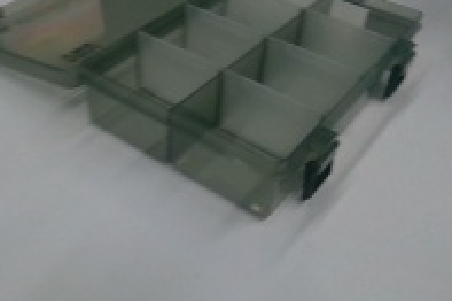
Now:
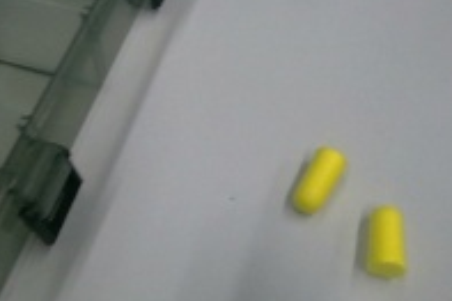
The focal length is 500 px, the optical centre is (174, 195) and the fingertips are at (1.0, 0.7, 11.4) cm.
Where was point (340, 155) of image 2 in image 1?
out of view
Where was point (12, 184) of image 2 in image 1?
[311, 144]
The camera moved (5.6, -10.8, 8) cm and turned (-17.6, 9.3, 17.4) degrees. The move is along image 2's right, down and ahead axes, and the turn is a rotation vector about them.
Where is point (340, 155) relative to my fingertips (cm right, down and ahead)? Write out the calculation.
Same point in image 1: out of view, so can't triangulate
Depth by eye ≈ 18.4 cm
Right of the camera = (x − centre x) × depth ÷ focal length = (340 − 174) × 18.4 ÷ 500 = 6.1 cm
Down from the camera = (y − centre y) × depth ÷ focal length = (155 − 195) × 18.4 ÷ 500 = -1.5 cm
From the fingertips = (right, down, depth) − fingertips = (6.1, -1.5, 18.4) − (1.0, 0.7, 11.4) = (5.1, -2.2, 7.0) cm
Between the fingers? no
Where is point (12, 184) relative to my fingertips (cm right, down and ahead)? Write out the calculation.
Same point in image 1: (311, 144)
Lens distortion: small
With the camera's turn undone = (311, 144) rotated by (17.6, -9.3, -17.4) degrees = (189, -46)
Disparity in y = -46 − 184 = -230 px
Pixels from centre = -46 − 195 = -241 px
Depth = (focal length × move down − pixels from centre × move ahead) ÷ disparity = (500 × (-10.8) − (-241) × 8) ÷ (-230) = (-5400 − (-1928)) ÷ (-230) = -3472 ÷ (-230) = 15.1 cm
Right of the camera = (x − centre x) × depth ÷ focal length = (12 − 174) × 15.1 ÷ 500 = -4.9 cm
Down from the camera = (y − centre y) × depth ÷ focal length = (184 − 195) × 15.1 ÷ 500 = -0.3 cm
From the fingertips = (right, down, depth) − fingertips = (-4.9, -0.3, 15.1) − (1.0, 0.7, 11.4) = (-5.9, -1.0, 3.7) cm
Between the fingers? no
